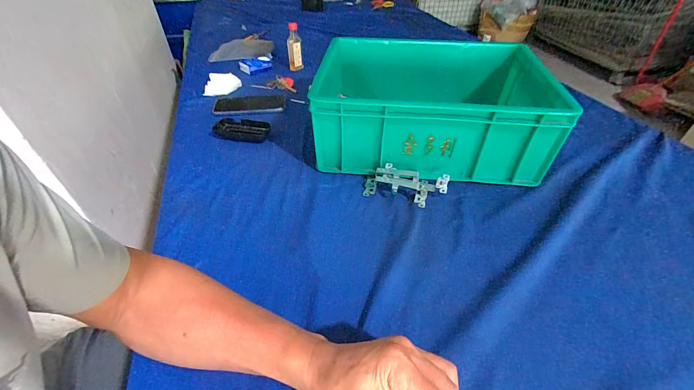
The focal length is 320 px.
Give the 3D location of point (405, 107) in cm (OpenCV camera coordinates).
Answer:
(8.6, -12.9, 46.3)

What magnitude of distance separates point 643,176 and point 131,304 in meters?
0.788

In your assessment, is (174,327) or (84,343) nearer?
(174,327)

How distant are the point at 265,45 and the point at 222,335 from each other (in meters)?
0.883

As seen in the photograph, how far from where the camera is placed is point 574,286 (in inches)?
15.67

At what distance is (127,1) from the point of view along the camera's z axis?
41.44 inches

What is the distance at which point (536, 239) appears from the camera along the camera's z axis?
17.91 inches

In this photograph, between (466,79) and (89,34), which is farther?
(89,34)

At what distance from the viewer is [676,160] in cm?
59.0

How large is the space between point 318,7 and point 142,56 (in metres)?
0.733

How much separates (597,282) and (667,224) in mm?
188

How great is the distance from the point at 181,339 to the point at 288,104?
57.6 centimetres

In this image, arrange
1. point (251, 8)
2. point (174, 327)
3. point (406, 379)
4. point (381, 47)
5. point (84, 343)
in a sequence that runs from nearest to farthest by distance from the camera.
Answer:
point (406, 379) < point (174, 327) < point (84, 343) < point (381, 47) < point (251, 8)

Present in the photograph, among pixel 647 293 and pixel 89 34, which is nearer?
pixel 647 293

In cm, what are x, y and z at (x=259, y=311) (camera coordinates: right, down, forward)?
(-9.1, 12.1, 32.7)

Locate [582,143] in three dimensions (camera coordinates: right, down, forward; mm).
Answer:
(466, -101, 625)

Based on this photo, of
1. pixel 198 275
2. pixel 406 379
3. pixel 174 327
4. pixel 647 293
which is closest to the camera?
pixel 406 379

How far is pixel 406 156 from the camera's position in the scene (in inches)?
20.93

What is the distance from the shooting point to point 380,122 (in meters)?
0.489

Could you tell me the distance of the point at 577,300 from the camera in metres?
0.383

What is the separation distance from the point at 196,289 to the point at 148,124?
0.974 meters

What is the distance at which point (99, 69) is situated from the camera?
0.883 meters

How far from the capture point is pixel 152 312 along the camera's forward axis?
0.311 metres
